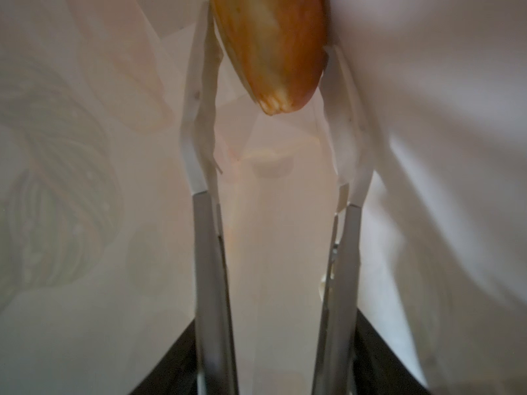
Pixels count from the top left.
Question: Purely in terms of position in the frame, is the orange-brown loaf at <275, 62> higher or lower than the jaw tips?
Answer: higher

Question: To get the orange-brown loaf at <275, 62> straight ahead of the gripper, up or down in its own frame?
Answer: up

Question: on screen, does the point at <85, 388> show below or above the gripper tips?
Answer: below

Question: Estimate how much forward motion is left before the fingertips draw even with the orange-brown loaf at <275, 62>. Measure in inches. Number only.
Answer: 2.6

